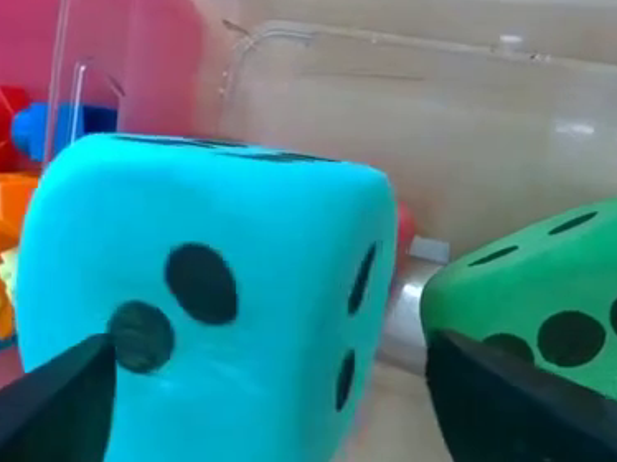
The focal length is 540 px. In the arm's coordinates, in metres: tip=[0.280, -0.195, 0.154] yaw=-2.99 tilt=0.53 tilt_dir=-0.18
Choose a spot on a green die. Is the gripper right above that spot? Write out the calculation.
Green die: pixel (596, 296)
Spot straight below the gripper: (285, 364)
Error right in the image ≈ 0.060 m
Error up in the image ≈ 0.004 m
Image right, in the arm's axes = (cos(yaw), sin(yaw)) = (cos(-2.99), sin(-2.99)) = (-0.989, -0.151)
Image up, in the arm's axes = (-sin(yaw), cos(yaw)) = (0.151, -0.989)
Move = error right · image right + error up · image up = 0.060 · (-0.989, -0.151) + 0.004 · (0.151, -0.989) = (-0.059, -0.013) m
Target = tip + move = (0.280, -0.195) + (-0.059, -0.013) = (0.221, -0.208) m
Distance to move = √((-0.059)² + (-0.013)²) = 0.060 m
Lined up (within 0.02 m)? 0.060 ≥ 0.02, so no
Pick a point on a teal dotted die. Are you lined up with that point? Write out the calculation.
Teal dotted die: pixel (208, 246)
Spot straight below the gripper: (285, 364)
Error right in the image ≈ -0.015 m
Error up in the image ≈ 0.023 m
Image right, in the arm's axes = (cos(yaw), sin(yaw)) = (cos(-2.99), sin(-2.99)) = (-0.989, -0.151)
Image up, in the arm's axes = (-sin(yaw), cos(yaw)) = (0.151, -0.989)
Move = error right · image right + error up · image up = -0.015 · (-0.989, -0.151) + 0.023 · (0.151, -0.989) = (0.018, -0.020) m
Target = tip + move = (0.280, -0.195) + (0.018, -0.020) = (0.298, -0.215) m
Distance to move = √(0.018² + (-0.020)²) = 0.027 m
Lined up (within 0.02 m)? 0.027 ≥ 0.02, so no
